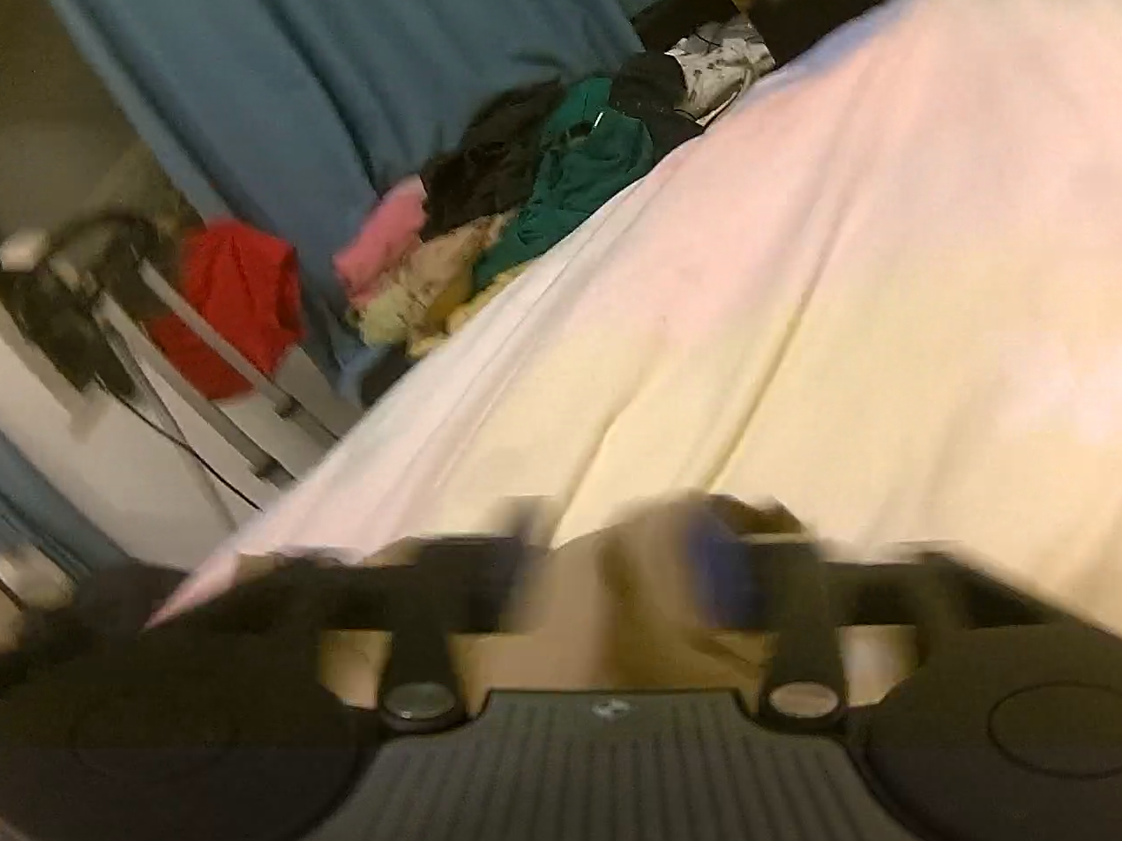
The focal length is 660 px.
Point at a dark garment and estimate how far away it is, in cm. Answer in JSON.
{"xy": [488, 177], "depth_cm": 111.5}
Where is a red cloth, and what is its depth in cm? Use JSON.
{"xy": [238, 272], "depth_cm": 99.8}
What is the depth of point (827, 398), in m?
0.252
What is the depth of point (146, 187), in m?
1.310
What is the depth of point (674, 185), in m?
0.424
